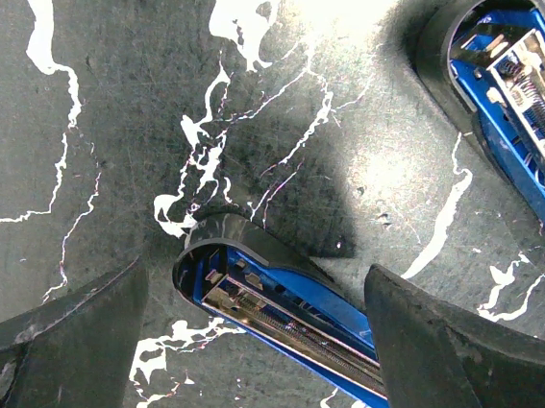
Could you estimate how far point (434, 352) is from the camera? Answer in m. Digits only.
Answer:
0.088
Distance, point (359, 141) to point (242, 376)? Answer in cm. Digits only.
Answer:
11.7
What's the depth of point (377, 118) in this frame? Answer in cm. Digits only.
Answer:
13.6
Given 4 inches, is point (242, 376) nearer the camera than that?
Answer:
No.
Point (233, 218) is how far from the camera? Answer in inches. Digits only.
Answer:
5.7
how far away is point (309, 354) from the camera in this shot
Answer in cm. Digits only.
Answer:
14.4
